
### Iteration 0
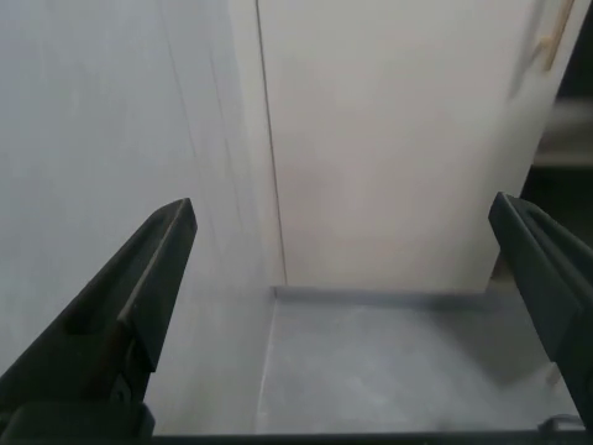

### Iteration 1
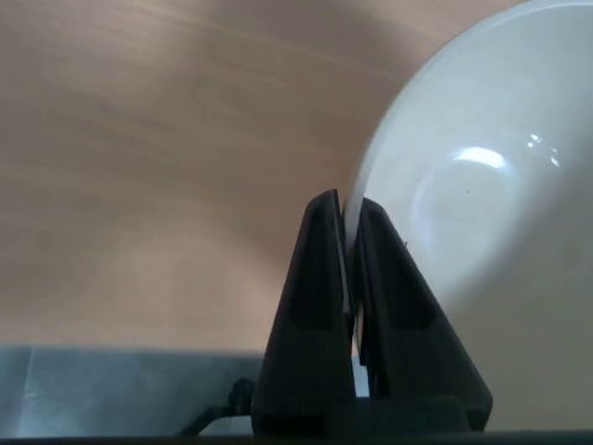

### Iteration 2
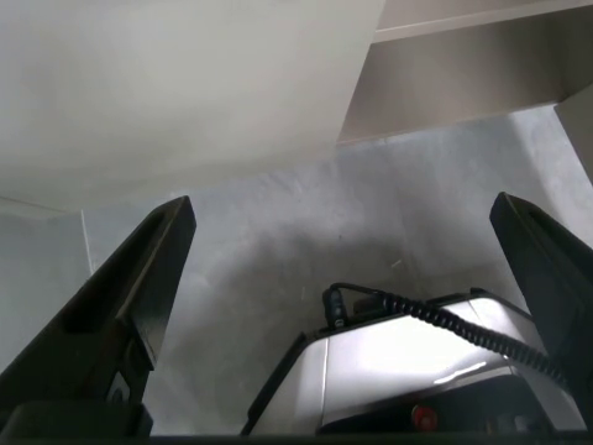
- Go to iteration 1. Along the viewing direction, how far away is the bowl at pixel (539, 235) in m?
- 0.162 m
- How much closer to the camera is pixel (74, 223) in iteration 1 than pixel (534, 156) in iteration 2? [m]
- 0.589 m
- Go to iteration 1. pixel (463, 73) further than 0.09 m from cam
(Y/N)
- Y
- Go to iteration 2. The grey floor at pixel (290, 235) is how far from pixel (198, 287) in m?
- 0.182 m
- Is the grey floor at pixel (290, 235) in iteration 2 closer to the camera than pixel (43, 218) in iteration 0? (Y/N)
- N
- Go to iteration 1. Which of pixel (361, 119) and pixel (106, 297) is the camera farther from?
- pixel (361, 119)
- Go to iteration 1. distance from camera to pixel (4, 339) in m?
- 0.129 m
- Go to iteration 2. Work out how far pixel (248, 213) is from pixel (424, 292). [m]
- 0.342 m
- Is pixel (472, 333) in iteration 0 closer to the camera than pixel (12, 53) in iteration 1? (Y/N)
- N
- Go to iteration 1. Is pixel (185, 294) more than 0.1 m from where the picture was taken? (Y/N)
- Y
